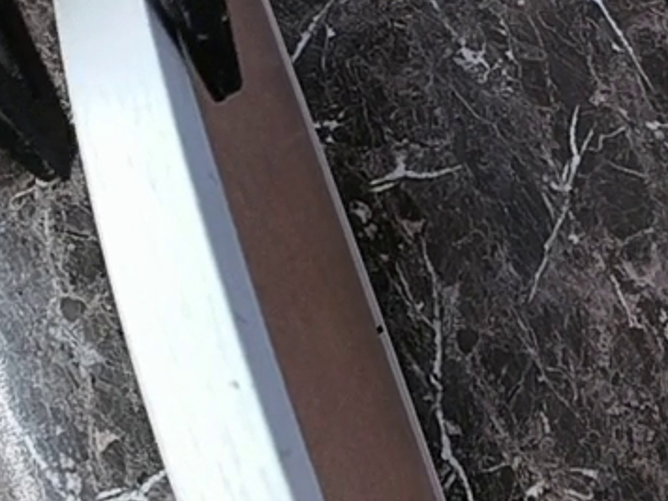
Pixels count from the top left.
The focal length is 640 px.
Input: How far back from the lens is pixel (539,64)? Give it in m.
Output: Estimated at 0.491 m.
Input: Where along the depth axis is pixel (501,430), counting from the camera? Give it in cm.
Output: Its depth is about 40.7 cm.
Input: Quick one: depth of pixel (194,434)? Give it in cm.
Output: I'd estimate 7.7 cm.
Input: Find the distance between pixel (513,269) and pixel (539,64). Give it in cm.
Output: That's roughly 17.7 cm.
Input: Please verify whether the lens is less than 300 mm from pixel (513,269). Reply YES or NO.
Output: NO.
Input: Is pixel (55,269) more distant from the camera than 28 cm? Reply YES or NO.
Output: YES.
